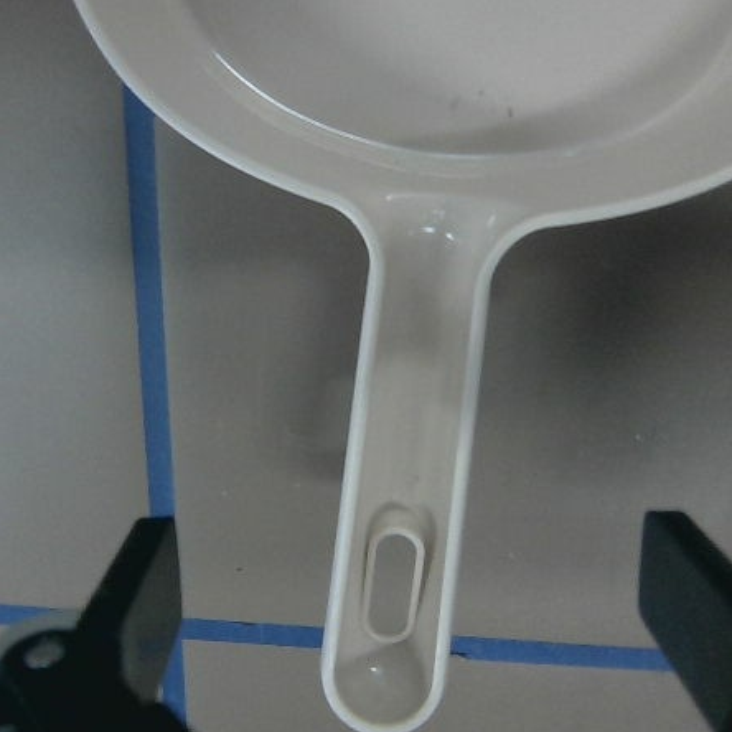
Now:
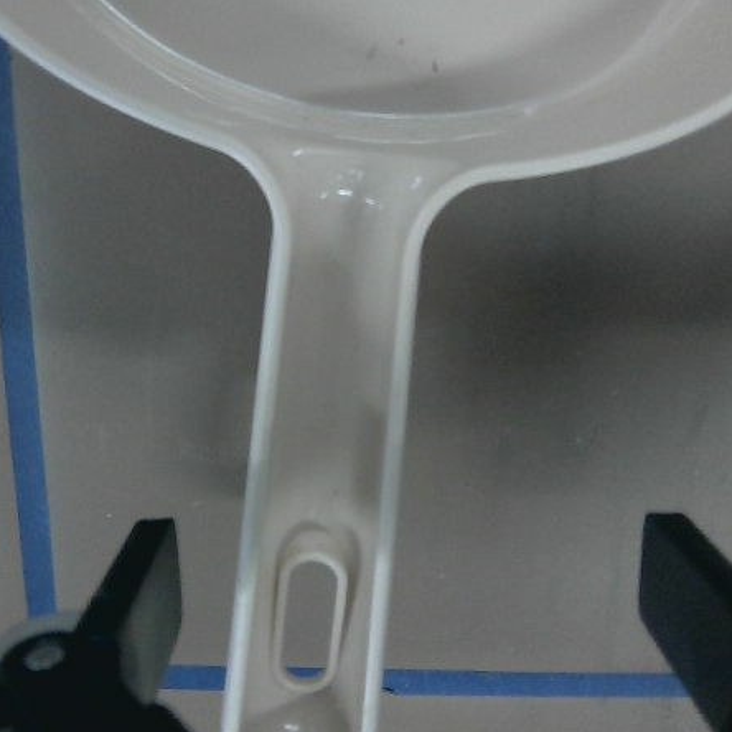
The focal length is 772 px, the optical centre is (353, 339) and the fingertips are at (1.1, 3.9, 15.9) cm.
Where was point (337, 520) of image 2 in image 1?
[417, 502]
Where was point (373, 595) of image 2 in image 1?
[445, 564]
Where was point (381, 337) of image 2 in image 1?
[456, 350]
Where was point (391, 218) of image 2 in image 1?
[468, 251]
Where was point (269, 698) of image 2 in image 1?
[359, 645]
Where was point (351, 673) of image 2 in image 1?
[427, 628]
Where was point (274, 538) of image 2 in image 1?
[365, 515]
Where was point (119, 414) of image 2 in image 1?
[234, 408]
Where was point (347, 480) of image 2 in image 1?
[426, 468]
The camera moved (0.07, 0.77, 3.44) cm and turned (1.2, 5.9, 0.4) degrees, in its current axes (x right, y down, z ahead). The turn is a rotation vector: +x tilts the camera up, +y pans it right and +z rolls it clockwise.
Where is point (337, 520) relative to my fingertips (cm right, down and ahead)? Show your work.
Same point in image 1: (417, 502)
Lens distortion: small
Corrected for the turn = (417, 502) rotated by (-1.2, -5.9, -0.4) degrees = (339, 518)
Disparity in x = 339 - 337 = 2 px, too small to triangulate
Depth by eye ≈ 16.6 cm
Right of the camera = (x - centre x) · depth / focal length = (337 - 353) · 16.6 / 772 = -0.3 cm
Down from the camera = (y - centre y) · depth / focal length = (520 - 339) · 16.6 / 772 = 3.9 cm
Offset = (right, down, depth) - fingertips = (-0.3, 3.9, 16.6) - (1.1, 3.9, 15.9) = (-1.4, 0.0, 0.7) cm
Between the fingers? maybe
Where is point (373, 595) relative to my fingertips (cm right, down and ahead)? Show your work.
Same point in image 1: (445, 564)
Lens distortion: small
Corrected for the turn = (445, 564) rotated by (-1.2, -5.9, -0.4) degrees = (367, 580)
Disparity in y = 580 - 595 = -15 px
Pixels from centre = 580 - 339 = 241 px
Depth = (focal length · move down - pixels from centre · move ahead) / disparity = (772 · 0.77 - 241 · 3.44) / (-15) = (594.44 - 829.04) / (-15) = -234.6 / (-15) = 15.6 cm
Right of the camera = (x - centre x) · depth / focal length = (373 - 353) · 15.6 / 772 = 0.4 cm
Down from the camera = (y - centre y) · depth / focal length = (595 - 339) · 15.6 / 772 = 5.2 cm
Offset = (right, down, depth) - fingertips = (0.4, 5.2, 15.6) - (1.1, 3.9, 15.9) = (-0.7, 1.3, -0.3) cm
Between the fingers? maybe
